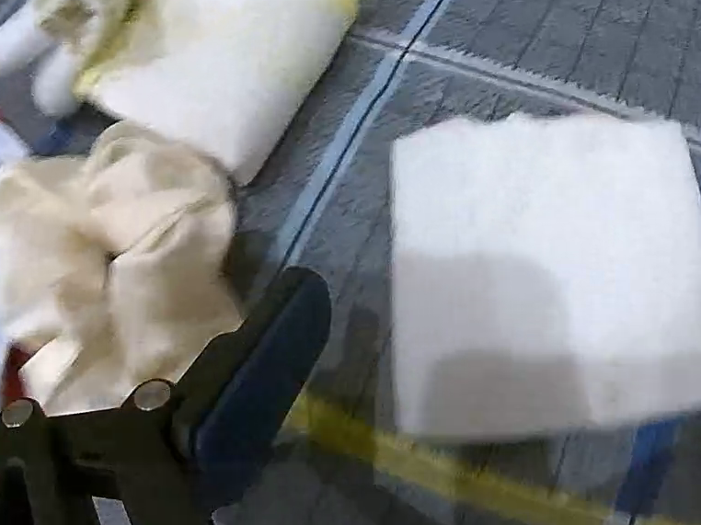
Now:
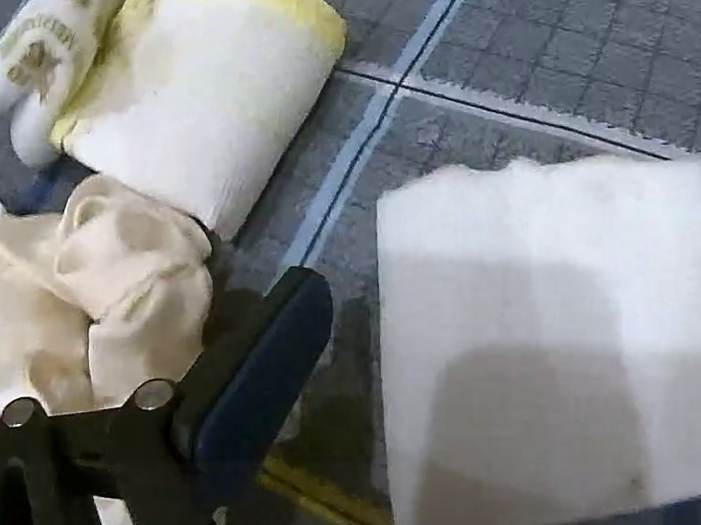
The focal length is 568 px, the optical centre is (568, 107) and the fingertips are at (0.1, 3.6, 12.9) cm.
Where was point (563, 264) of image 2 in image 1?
[552, 209]
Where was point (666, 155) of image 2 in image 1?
[647, 120]
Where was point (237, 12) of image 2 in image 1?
out of view
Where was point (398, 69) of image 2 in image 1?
[406, 36]
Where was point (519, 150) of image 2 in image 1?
[516, 109]
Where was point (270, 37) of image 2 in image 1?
out of view
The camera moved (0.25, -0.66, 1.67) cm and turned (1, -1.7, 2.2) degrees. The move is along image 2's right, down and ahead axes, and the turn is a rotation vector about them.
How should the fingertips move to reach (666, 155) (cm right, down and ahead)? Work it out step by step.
Match in image 1: (647, 120)
Lens distortion: small
Without the rotation = (647, 120) rotated by (-1, 1.7, -2.2) degrees = (665, 127)
Disparity in y = 127 − 155 = -28 px
Pixels from centre = 127 − 107 = 20 px
Depth = (focal length × move down − pixels from centre × move ahead) ÷ disparity = (568 × (-0.66) − 20 × 1.67) ÷ (-28) = (-374.88 − 33.4) ÷ (-28) = -408.28 ÷ (-28) = 14.6 cm
Right of the camera = (x − centre x) × depth ÷ focal length = (666 − 568) × 14.6 ÷ 568 = 2.5 cm
Down from the camera = (y − centre y) × depth ÷ focal length = (155 − 107) × 14.6 ÷ 568 = 1.2 cm
From the fingertips = (right, down, depth) − fingertips = (2.5, 1.2, 14.6) − (0.1, 3.6, 12.9) = (2.4, -2.4, 1.7) cm
Would closing now pinch that exact spot? no
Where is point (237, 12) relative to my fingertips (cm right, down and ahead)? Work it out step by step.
Match in image 1: out of view, so can't triangulate
Estimated depth ≈ 13.7 cm
Right of the camera ≈ -9.2 cm
Down from the camera ≈ -2.6 cm
From the fingertips = (right, down, depth) − fingertips = (-9.2, -2.6, 13.7) − (0.1, 3.6, 12.9) = (-9.3, -6.2, 0.8) cm
Would closing now pinch that exact spot? no
